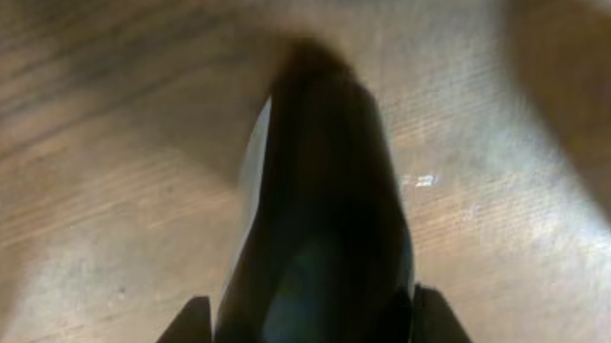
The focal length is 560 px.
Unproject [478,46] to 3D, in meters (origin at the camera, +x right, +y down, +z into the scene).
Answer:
(0.045, -0.033, 0.144)

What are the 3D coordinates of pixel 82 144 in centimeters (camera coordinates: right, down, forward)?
(-6.3, -0.8, 15.3)

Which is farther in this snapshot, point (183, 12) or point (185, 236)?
point (185, 236)

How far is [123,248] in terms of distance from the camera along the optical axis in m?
0.18

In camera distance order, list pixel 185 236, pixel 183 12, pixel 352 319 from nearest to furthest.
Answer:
pixel 352 319
pixel 183 12
pixel 185 236

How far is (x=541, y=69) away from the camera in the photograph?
149 mm

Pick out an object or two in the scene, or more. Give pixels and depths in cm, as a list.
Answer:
- dark bottle (313, 212): 9.7 cm

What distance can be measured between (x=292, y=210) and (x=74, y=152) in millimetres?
86

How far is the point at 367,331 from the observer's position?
0.08 m

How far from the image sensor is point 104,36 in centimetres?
13.5

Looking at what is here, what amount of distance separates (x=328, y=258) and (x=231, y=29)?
0.234 ft

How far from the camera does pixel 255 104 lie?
150 mm

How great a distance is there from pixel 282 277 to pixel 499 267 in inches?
5.04

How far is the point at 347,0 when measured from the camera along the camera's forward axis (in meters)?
0.13

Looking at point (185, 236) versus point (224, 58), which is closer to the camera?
point (224, 58)

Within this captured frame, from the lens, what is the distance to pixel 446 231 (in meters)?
0.18

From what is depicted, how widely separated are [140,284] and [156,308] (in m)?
0.01

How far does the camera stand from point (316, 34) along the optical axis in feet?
0.46
